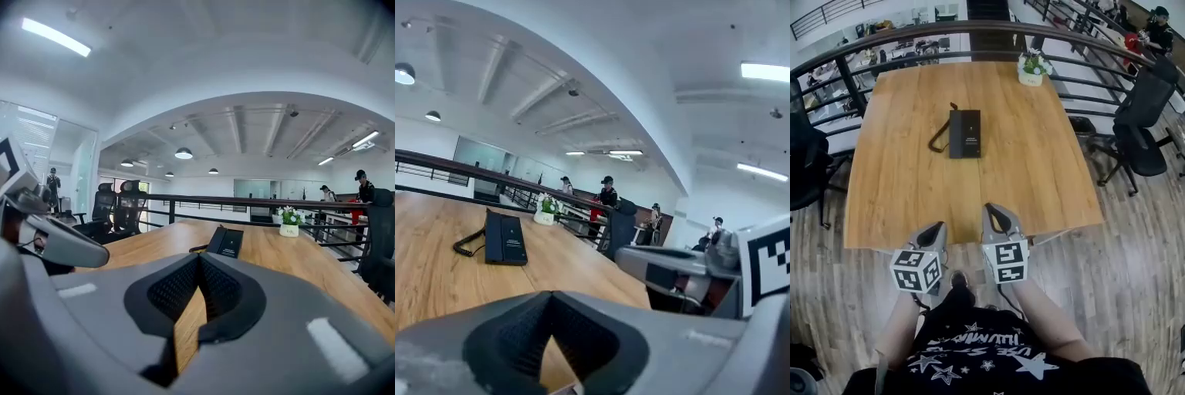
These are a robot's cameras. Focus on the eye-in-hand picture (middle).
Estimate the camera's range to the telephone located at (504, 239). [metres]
~0.39m
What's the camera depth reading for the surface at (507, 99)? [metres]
~4.14m
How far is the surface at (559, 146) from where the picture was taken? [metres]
~6.56m
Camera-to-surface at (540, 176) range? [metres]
~5.99m
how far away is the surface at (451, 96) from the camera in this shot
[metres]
~3.40m
